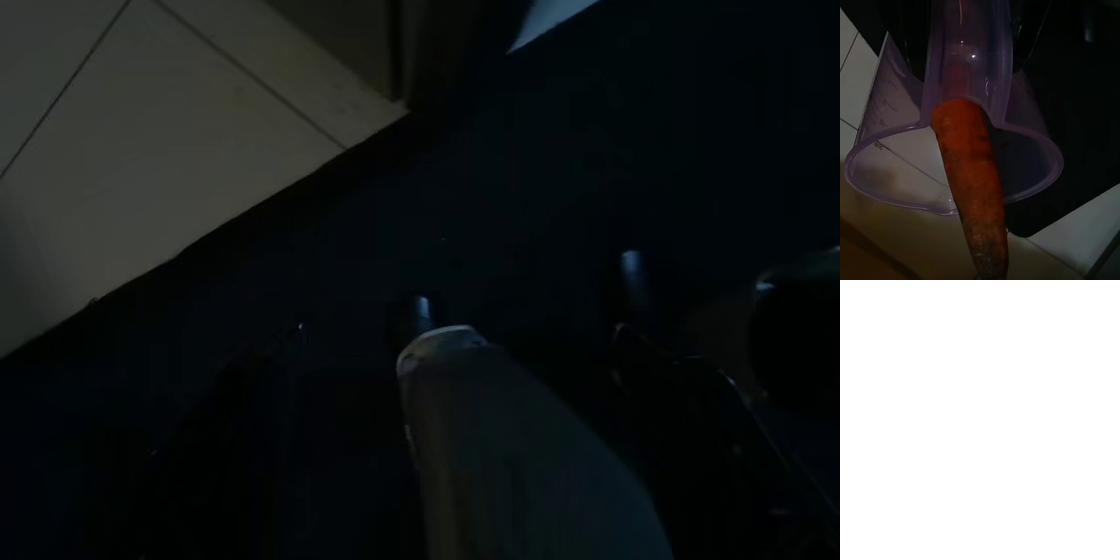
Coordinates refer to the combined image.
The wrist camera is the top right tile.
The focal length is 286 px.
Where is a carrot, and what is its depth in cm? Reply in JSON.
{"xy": [973, 172], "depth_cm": 9.7}
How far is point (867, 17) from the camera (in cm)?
75.8
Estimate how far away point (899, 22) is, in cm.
7.3
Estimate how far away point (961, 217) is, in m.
0.106
